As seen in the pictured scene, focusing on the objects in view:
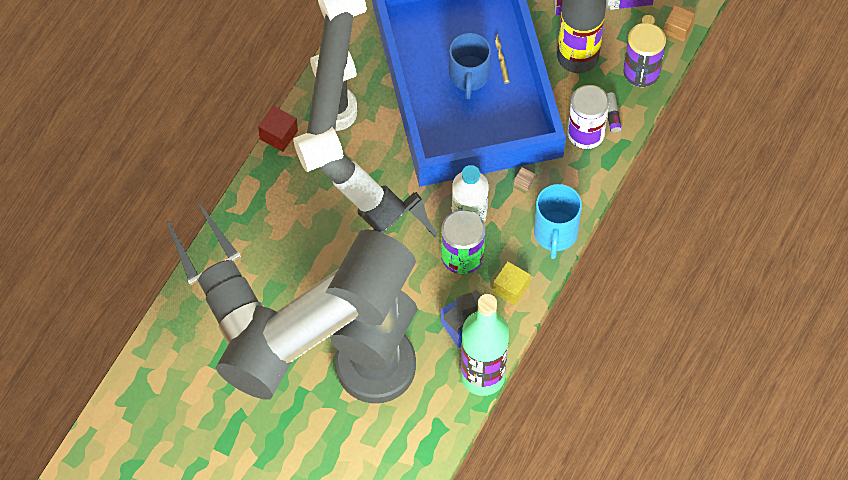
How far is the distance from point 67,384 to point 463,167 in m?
1.199

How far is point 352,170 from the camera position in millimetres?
3980

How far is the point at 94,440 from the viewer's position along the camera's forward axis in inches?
163.71

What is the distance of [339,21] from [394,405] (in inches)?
26.48

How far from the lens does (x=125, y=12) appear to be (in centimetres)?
549.5

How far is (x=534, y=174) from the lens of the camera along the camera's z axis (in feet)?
14.245

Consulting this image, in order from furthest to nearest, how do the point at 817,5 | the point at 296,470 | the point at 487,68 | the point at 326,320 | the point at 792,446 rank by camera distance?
1. the point at 817,5
2. the point at 792,446
3. the point at 487,68
4. the point at 296,470
5. the point at 326,320

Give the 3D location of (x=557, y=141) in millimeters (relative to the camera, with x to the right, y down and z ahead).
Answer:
(231, -171, 4325)

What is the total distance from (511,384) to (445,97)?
2.926 ft

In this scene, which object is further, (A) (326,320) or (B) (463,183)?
(B) (463,183)

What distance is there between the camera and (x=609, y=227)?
5.274 metres

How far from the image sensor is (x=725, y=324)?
5180 mm

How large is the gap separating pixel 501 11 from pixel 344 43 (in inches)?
24.62

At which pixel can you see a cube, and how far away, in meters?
(511, 283), 4.232 meters

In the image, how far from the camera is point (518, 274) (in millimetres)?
4239

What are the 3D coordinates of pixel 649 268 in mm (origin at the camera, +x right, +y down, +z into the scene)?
(473, 60, 5234)

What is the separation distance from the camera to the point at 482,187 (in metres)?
4.220

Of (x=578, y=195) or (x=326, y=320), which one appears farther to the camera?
(x=578, y=195)
